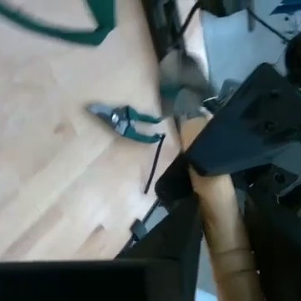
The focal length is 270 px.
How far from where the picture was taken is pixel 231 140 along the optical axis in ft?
0.358

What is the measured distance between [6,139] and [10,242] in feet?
0.386

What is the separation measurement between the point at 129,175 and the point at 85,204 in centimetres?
9.4

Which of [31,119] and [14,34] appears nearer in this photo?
[14,34]

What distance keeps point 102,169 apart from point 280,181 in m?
0.316

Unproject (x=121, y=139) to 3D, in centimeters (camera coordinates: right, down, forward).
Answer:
(-4.4, -1.8, 44.6)

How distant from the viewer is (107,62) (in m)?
0.394

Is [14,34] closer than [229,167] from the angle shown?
No

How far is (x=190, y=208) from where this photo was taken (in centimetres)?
8.7

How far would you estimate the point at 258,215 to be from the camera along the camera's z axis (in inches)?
3.19

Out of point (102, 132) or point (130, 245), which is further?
point (130, 245)

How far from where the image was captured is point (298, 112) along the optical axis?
0.116 m

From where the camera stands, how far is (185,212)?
0.272 feet

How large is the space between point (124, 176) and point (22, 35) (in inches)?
9.73

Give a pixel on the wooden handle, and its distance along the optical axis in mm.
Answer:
[220, 230], 91 mm

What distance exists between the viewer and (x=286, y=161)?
120 millimetres

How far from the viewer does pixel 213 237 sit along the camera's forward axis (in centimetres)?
9.1

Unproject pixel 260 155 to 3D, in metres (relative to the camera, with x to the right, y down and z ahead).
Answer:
(0.046, 0.002, 0.107)
